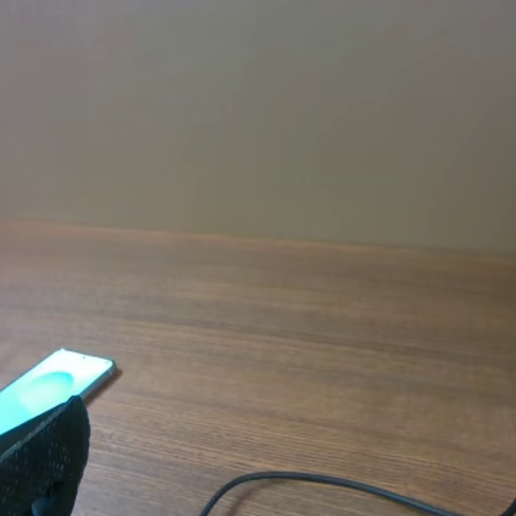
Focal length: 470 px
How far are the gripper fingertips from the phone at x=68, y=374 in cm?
Approximately 35.5 cm
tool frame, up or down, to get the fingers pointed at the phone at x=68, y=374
Down
